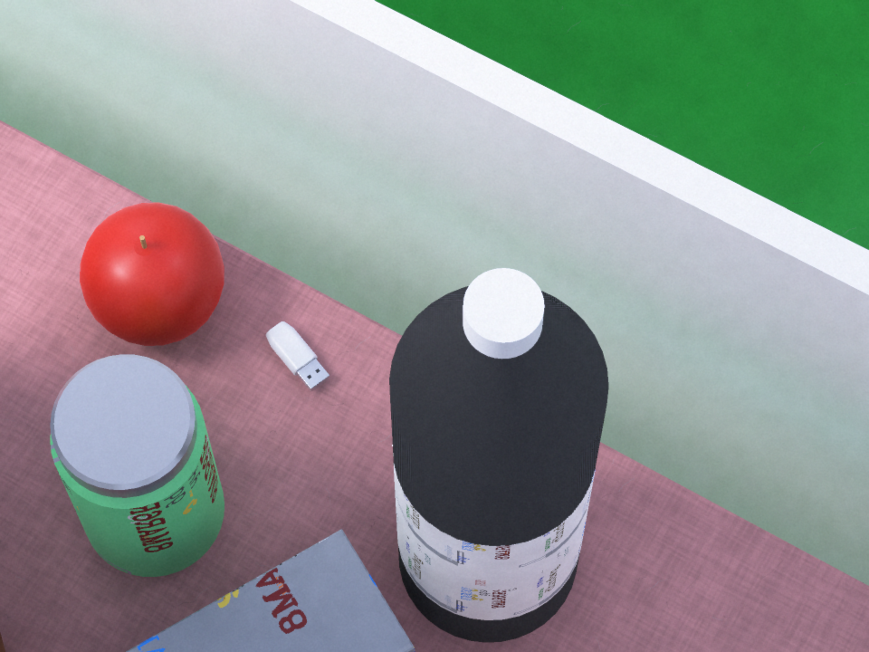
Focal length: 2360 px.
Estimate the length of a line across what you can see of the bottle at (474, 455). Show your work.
True size ≈ 8.8 cm
Edges: (393, 460), (597, 450)
Size in the image = √((597 − 393)² + (460 − 450)²) = 204 px
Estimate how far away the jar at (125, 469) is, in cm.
104.7
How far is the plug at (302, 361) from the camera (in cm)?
122.7
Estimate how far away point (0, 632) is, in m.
1.144
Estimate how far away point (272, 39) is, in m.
1.177
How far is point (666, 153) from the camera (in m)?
1.096
